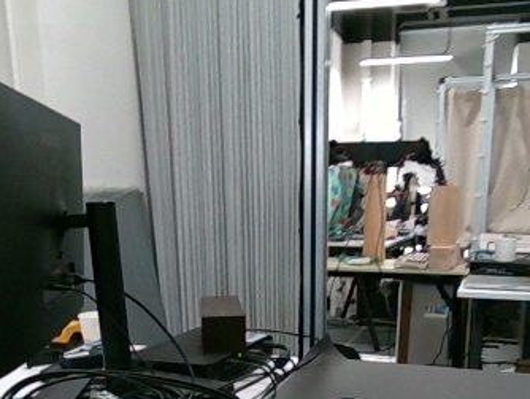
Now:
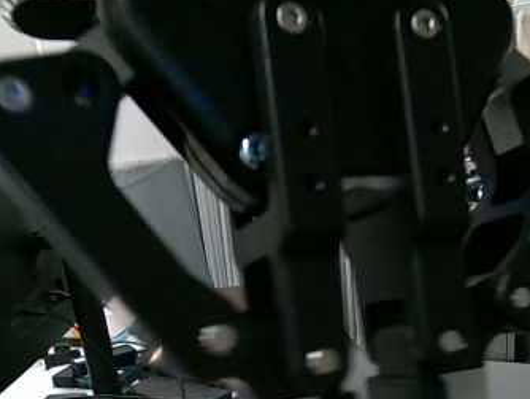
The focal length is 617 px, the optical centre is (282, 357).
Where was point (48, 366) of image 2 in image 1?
[32, 363]
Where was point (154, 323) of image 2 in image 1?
moved
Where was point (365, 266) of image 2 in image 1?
moved
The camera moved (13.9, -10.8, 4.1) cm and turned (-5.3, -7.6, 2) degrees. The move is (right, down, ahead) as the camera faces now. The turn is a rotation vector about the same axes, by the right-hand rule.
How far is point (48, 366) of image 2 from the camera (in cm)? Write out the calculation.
Match in image 1: (32, 363)
Lens distortion: small
Without the rotation = (32, 363) rotated by (5.3, 7.6, -2) degrees = (122, 314)
Parallax in x = 122 - 48 = 74 px
Pixels from centre = 122 - 282 = -160 px
Depth = (focal length × move right - pixels from centre × move ahead) / parallax = (617 × 13.9 - (-160) × 4.1) / 74 = (8576.3 - (-656)) / 74 = 9232.3 / 74 = 124.8 cm
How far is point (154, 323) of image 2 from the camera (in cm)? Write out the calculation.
Match in image 1: it moved, so can't triangulate
Estimated depth ≈ 10.9 cm
